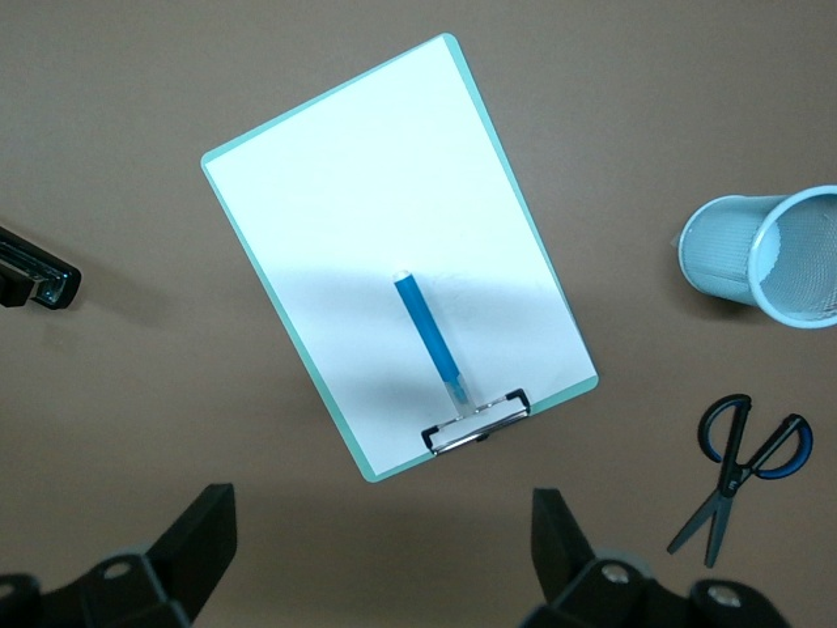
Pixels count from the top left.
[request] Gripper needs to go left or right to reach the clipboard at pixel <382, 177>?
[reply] Hmm, left.
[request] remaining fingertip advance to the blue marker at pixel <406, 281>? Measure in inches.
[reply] Approximately 9.8 in.
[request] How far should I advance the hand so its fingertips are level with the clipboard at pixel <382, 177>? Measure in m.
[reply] I'd say 0.258 m.
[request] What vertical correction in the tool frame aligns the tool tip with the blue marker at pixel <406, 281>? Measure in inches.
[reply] Move the gripper 2.3 in up.
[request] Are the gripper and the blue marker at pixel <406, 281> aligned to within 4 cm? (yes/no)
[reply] No
